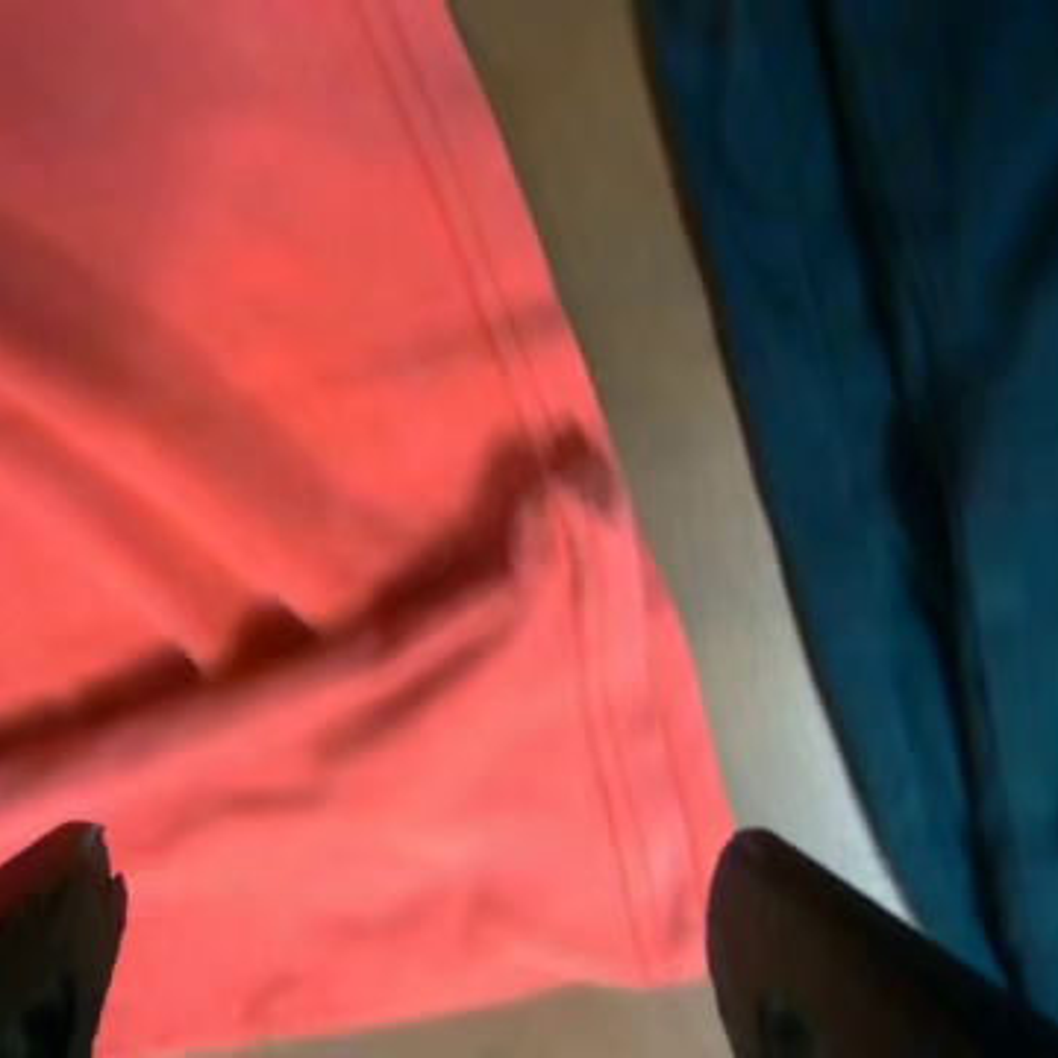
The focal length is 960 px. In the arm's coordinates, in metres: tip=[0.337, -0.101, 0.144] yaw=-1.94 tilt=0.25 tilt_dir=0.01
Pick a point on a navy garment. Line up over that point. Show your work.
Navy garment: at (1024, 192)
Spot straight below the gripper: (471, 546)
Gap right in the picture ≈ 0.115 m
Gap up in the picture ≈ 0.084 m
Picture right, in the arm's axes = (cos(yaw), sin(yaw)) = (cos(-1.94), sin(-1.94)) = (-0.361, -0.933)
Picture up, in the arm's axes = (-sin(yaw), cos(yaw)) = (0.933, -0.361)
Move = gap right × picture right + gap up × picture up = 0.115 × (-0.361, -0.933) + 0.084 × (0.933, -0.361) = (0.037, -0.138) m
Target = tip + move = (0.337, -0.101) + (0.037, -0.138) = (0.374, -0.239) m
Length of the move = √(0.037² + (-0.138)²) = 0.143 m
Lined up already (within 0.02 m)? 0.143 ≥ 0.02, so no
